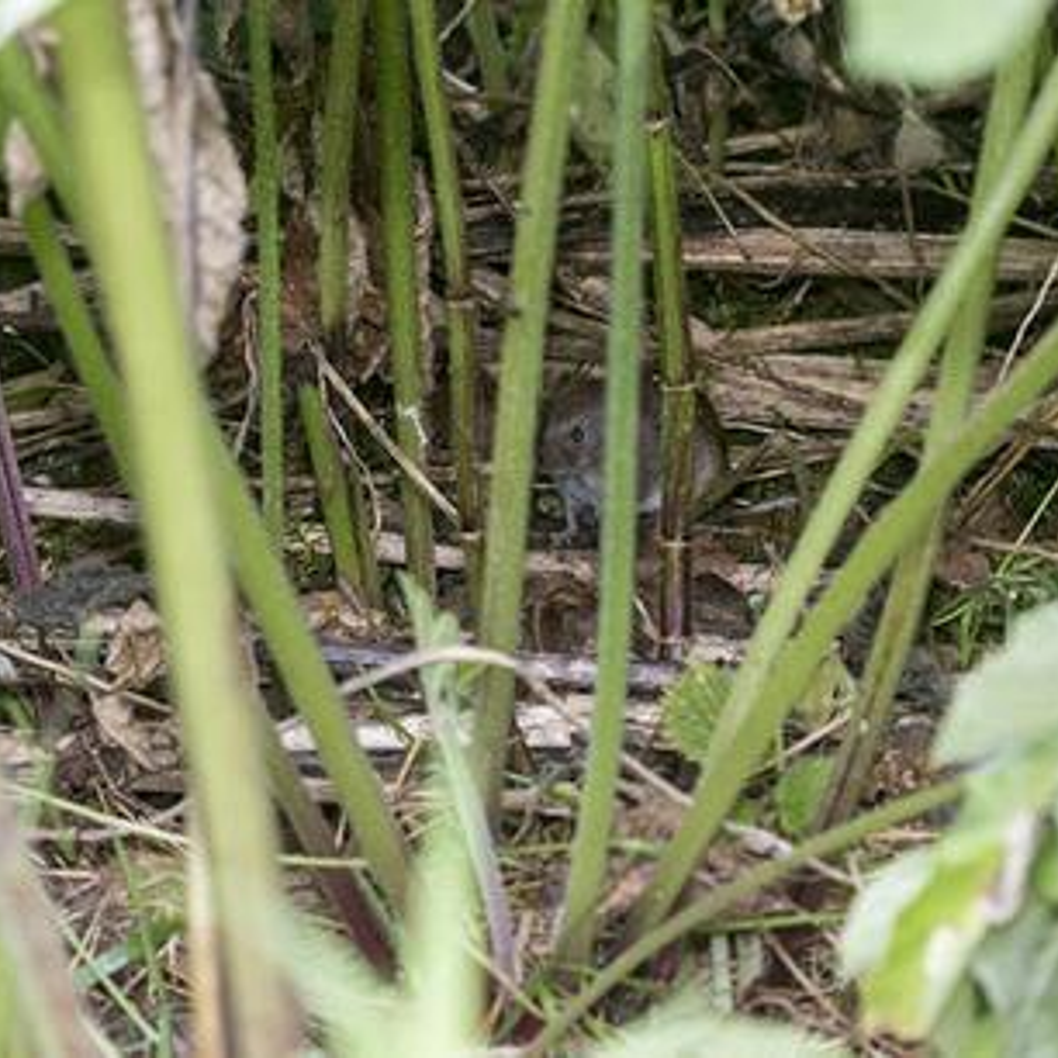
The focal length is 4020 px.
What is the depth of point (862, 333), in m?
1.949
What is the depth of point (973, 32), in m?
0.850
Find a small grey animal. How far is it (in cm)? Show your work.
Location: (586, 454)
Endpoints: (541, 454), (720, 451)
Size in pixels = sqrt((720 - 541)^2 + (454 - 451)^2) = 179 px
Actual size ≈ 8.9 cm
Depth = focal length * actual size / size in pixels = 4020 * 8.9 / 179 = 199.9 cm
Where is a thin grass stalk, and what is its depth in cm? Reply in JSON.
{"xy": [855, 478], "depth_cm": 128.4}
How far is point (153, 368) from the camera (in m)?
0.904
